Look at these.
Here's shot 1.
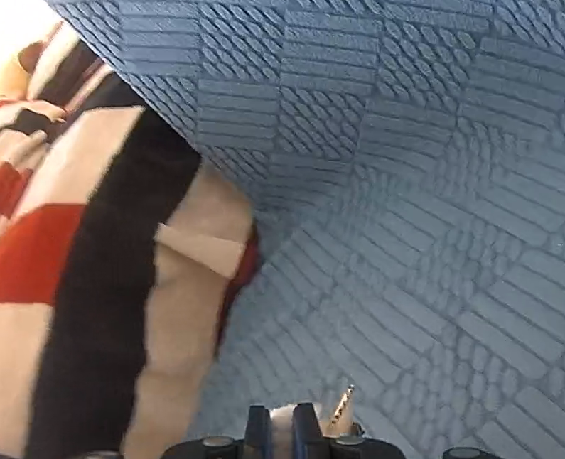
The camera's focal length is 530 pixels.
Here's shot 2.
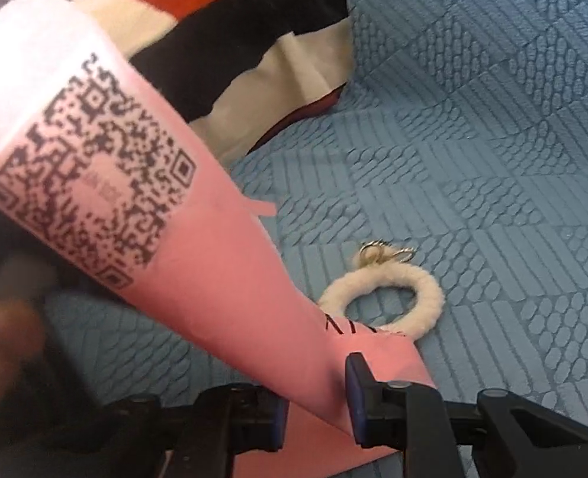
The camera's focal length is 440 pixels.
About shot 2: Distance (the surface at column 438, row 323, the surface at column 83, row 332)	21.9 cm
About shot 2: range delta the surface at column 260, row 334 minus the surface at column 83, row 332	-16.9 cm
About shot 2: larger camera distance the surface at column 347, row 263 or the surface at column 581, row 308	The surface at column 347, row 263
